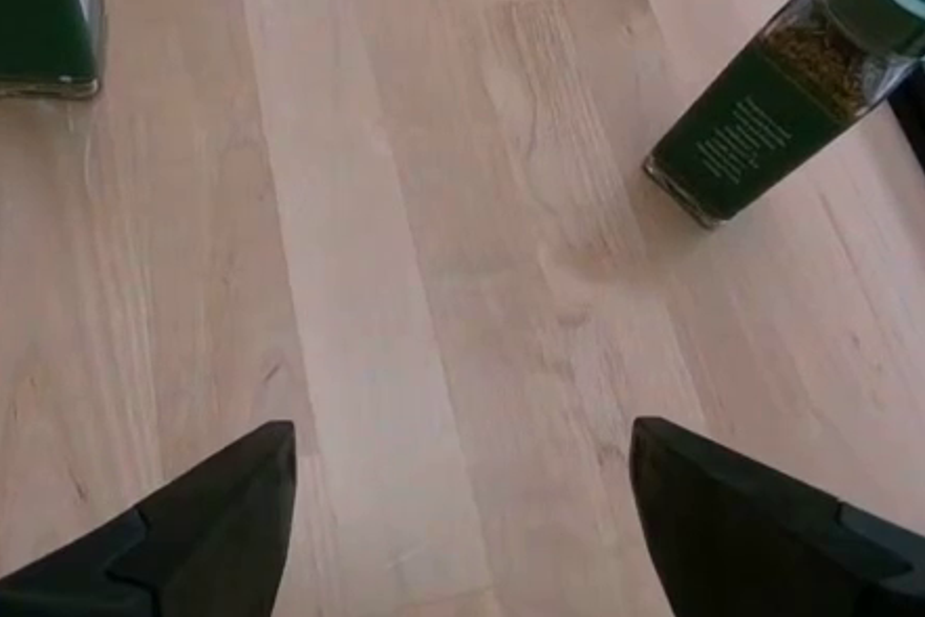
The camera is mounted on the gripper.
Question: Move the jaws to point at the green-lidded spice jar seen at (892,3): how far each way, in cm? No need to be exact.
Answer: Right 12 cm and up 7 cm

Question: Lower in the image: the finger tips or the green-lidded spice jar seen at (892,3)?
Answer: The finger tips

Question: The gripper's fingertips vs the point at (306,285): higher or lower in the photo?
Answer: Lower

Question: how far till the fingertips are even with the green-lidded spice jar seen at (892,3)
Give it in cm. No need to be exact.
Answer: 11 cm

